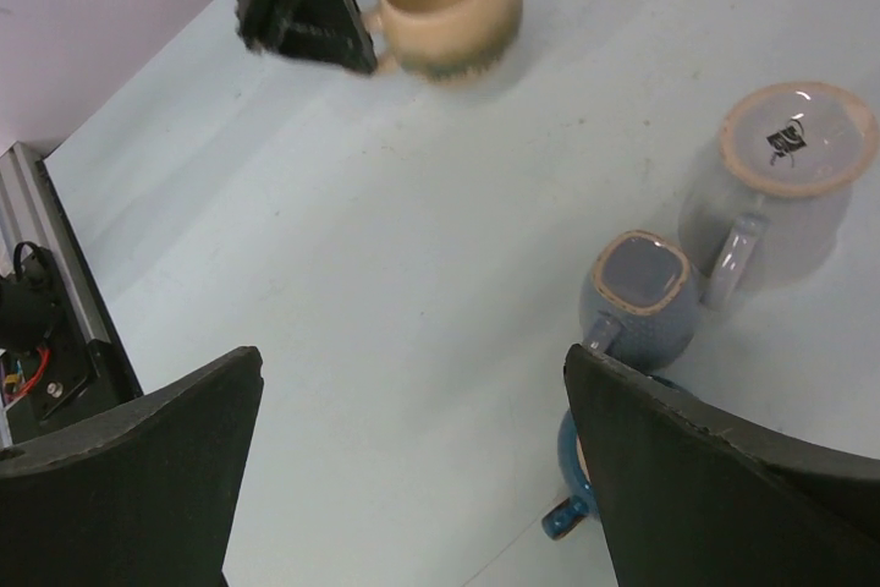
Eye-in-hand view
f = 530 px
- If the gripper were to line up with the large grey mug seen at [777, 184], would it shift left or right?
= right
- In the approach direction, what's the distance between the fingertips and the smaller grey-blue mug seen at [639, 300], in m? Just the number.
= 0.082
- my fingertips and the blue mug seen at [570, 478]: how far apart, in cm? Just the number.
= 17.0
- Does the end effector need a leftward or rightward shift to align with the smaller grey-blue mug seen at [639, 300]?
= right
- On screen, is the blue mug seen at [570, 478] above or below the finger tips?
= below
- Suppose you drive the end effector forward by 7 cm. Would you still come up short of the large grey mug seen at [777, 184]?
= yes
